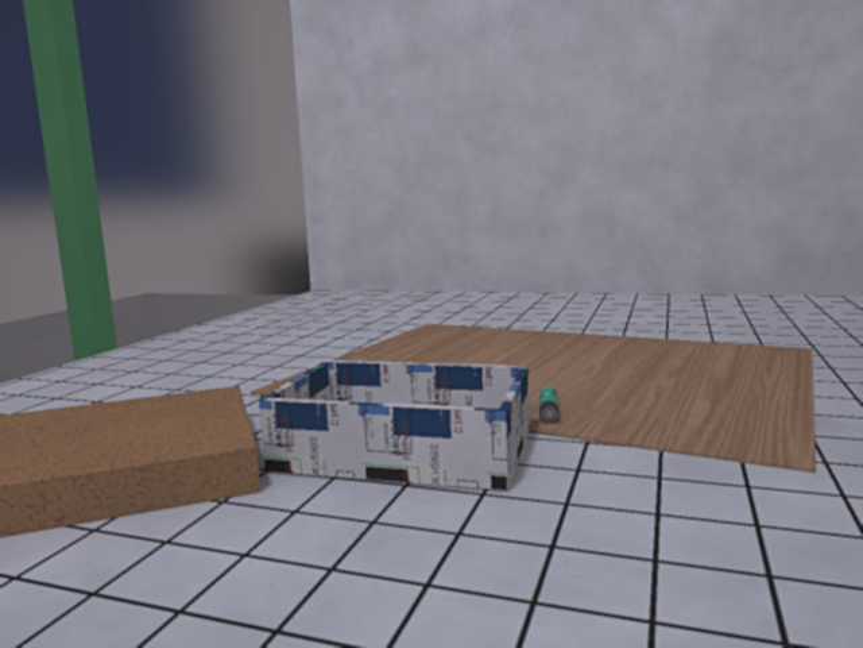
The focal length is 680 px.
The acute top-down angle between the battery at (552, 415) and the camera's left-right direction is 81 degrees.
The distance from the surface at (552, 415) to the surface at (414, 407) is 14 centimeters.
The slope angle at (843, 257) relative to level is 90 degrees.
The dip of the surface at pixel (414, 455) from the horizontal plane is 90 degrees.
